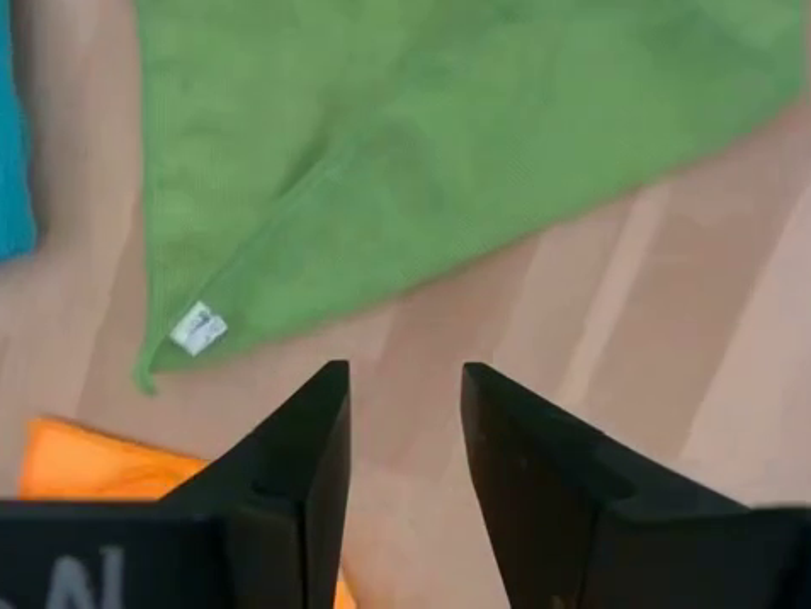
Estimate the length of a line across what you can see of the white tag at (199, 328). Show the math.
True size ≈ 2.3 cm
Edges: (183, 347), (213, 314)
Size in pixels = √((213 − 183)² + (347 − 314)²) = 45 px
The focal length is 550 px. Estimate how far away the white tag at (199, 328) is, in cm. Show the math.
Depth = focal length × true size / size in pixels = 550 × 2.3 / 45 = 28.1 cm
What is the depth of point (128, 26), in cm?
26.3
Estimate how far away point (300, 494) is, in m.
0.064
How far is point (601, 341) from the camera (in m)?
0.245
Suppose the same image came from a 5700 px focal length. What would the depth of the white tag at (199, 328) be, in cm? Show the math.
Depth = focal length × true size / size in pixels = 5700 × 2.3 / 45 = 291.3 cm
